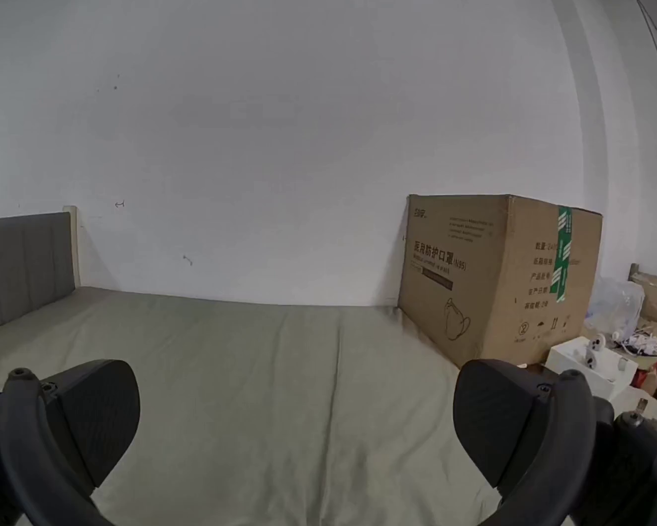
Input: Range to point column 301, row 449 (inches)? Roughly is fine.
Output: 17in.
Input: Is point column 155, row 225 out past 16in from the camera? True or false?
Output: True.
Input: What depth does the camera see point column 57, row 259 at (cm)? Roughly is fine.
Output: 80cm.
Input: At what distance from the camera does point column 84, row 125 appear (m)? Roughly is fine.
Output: 0.84m.
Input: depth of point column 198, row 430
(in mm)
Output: 435mm.
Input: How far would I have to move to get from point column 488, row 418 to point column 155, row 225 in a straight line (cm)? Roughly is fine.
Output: 122cm.
